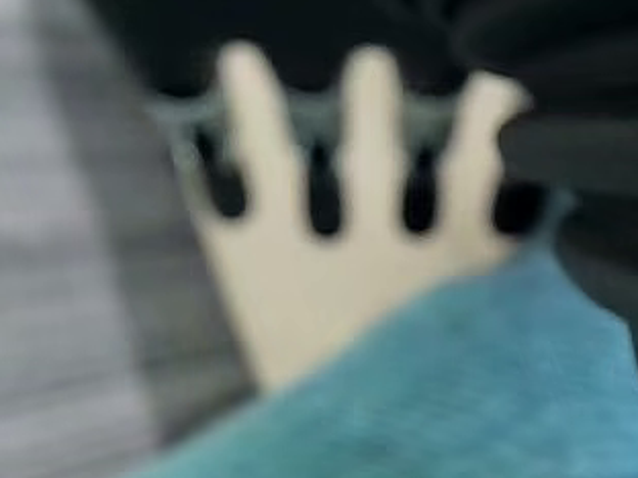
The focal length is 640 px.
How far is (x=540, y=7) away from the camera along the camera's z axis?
6.1 cm

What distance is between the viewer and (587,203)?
71 mm

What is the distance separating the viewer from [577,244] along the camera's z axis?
0.237 feet

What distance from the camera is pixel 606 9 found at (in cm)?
5.7

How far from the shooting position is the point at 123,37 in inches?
4.13

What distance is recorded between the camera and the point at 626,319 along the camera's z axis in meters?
0.067

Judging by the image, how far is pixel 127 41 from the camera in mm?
105

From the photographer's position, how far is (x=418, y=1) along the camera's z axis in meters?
0.076
